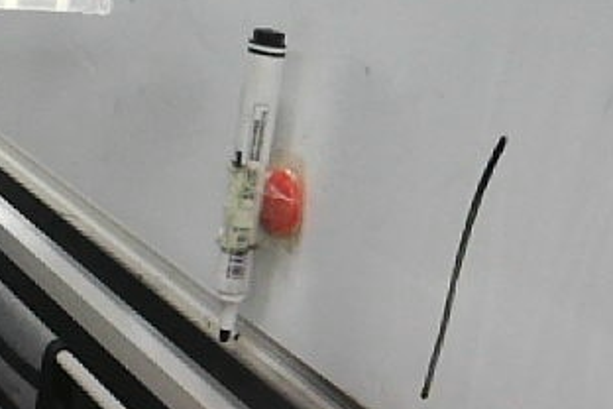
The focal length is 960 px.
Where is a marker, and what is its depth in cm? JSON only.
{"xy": [266, 50], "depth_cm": 37.3}
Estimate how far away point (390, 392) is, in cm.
37.3
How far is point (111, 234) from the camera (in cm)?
52.5
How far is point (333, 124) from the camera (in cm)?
37.9
